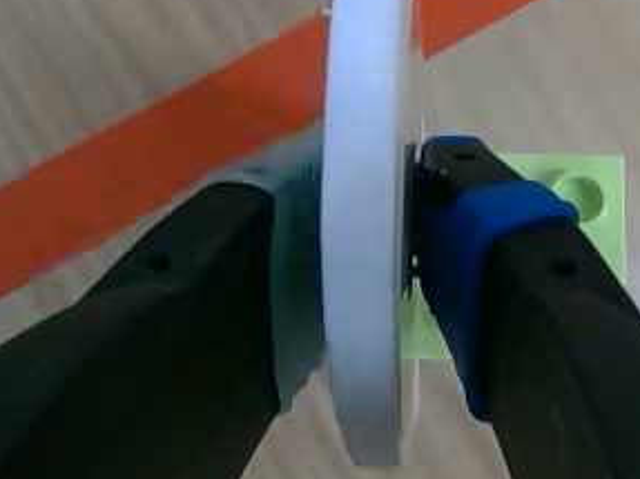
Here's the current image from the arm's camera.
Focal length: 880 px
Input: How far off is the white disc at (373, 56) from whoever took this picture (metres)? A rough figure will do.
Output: 0.09 metres
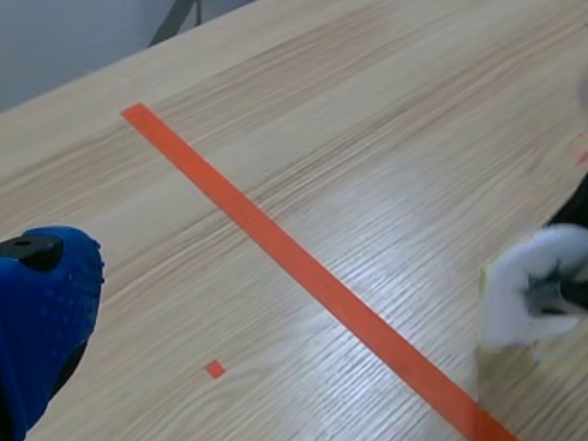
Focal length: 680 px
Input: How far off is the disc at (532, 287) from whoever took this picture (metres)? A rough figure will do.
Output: 0.31 metres
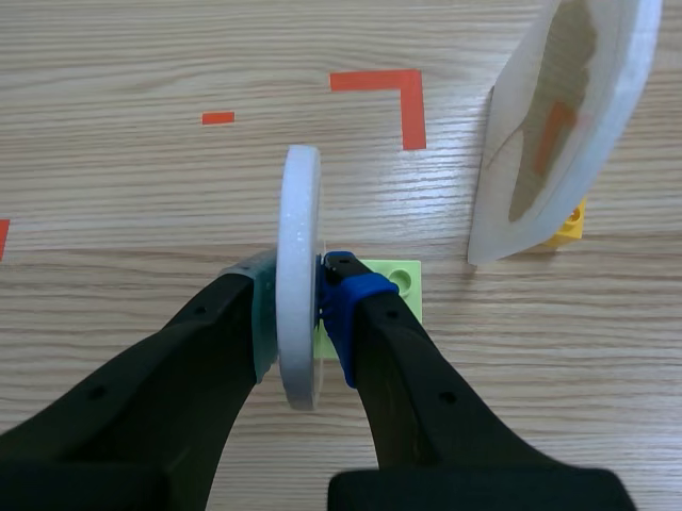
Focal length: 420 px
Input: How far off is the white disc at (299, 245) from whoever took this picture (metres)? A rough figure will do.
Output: 0.09 metres
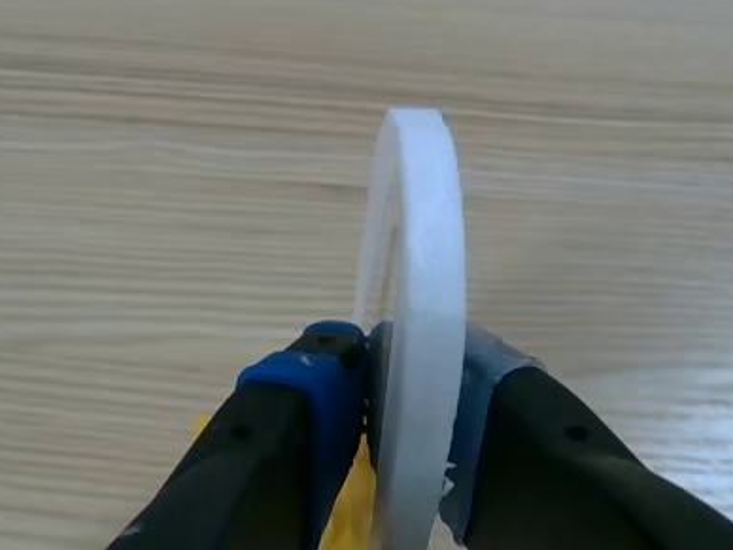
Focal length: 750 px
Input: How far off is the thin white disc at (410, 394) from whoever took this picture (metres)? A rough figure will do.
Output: 0.11 metres
